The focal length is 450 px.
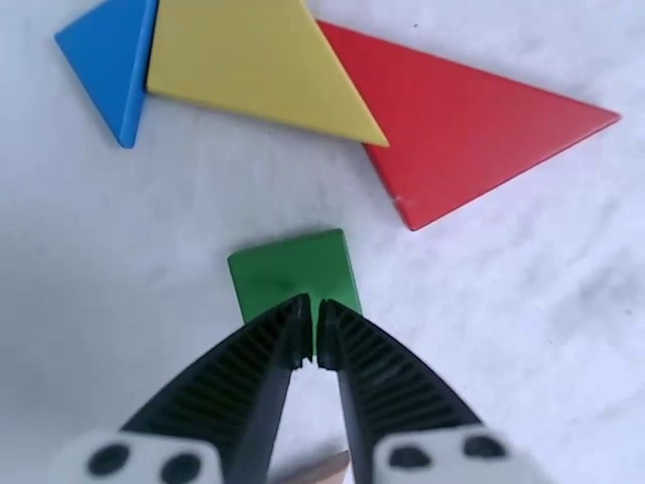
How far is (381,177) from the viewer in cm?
13.3

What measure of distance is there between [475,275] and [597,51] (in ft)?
0.248

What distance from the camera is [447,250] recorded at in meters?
0.141

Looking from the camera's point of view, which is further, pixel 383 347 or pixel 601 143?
pixel 601 143

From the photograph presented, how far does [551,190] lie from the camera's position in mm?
140

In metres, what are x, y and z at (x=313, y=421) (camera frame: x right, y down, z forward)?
(-0.006, 0.058, 0.147)

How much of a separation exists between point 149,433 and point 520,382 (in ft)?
0.382

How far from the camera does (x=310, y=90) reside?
12.3 cm

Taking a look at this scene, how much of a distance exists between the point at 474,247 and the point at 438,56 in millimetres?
57

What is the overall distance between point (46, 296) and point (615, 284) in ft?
0.576

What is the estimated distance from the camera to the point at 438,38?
132 millimetres

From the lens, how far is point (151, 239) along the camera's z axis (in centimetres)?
13.6

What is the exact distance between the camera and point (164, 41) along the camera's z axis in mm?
121

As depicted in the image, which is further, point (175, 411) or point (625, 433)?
point (625, 433)

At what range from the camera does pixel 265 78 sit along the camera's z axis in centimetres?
12.2

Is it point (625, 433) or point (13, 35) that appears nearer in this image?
point (13, 35)

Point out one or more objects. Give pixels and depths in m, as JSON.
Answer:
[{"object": "yellow triangle", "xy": [253, 66], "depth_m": 0.122}, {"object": "green square", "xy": [293, 266], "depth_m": 0.135}, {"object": "red triangle", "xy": [464, 125], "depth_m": 0.128}, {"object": "smaller blue triangle", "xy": [102, 51], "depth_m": 0.122}]

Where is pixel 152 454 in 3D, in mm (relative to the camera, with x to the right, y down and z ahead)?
(-28, 33, 71)
